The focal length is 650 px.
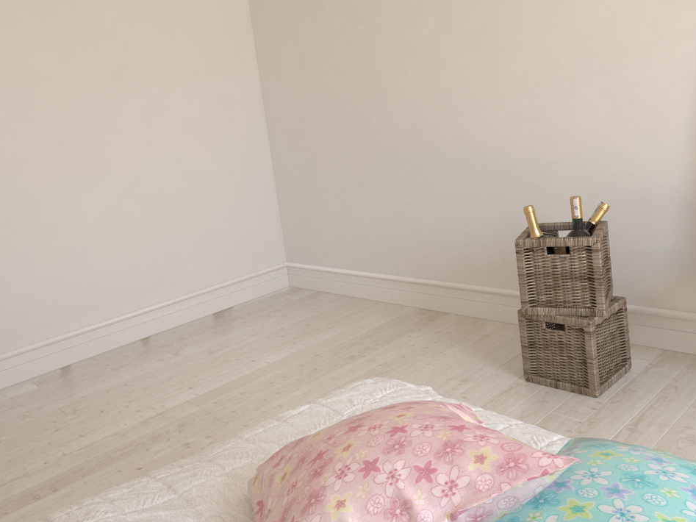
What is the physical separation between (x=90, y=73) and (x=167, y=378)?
1.56 m

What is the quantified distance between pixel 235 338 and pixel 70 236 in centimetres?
96

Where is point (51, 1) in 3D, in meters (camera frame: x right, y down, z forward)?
(-1.44, -1.26, 3.02)

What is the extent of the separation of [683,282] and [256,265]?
7.85 feet

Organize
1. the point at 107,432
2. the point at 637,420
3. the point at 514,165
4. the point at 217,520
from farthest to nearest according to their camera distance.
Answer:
1. the point at 514,165
2. the point at 107,432
3. the point at 637,420
4. the point at 217,520

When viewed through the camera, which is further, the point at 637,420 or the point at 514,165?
the point at 514,165

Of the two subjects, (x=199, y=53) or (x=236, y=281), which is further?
(x=236, y=281)

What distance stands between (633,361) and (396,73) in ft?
5.44

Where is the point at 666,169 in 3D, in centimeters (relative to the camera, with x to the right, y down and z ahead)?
(115, -33, 235)

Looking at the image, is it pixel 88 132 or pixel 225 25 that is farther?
pixel 225 25

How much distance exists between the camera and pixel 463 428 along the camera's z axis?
0.77m

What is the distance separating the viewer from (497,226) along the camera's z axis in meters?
2.94

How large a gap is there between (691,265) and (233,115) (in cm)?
255

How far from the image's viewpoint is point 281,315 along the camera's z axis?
3.60 metres

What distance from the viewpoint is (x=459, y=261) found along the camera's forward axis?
3143mm

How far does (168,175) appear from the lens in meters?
3.54

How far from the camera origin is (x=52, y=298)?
318 centimetres

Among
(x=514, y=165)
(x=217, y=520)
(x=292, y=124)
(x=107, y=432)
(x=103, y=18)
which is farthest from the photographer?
(x=292, y=124)

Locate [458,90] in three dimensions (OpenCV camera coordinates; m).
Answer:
(0.50, -0.77, 2.89)

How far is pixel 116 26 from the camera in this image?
3.25m

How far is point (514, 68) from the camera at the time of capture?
266 cm

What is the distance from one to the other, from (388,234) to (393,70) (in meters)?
0.86

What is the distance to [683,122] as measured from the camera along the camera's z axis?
226 centimetres
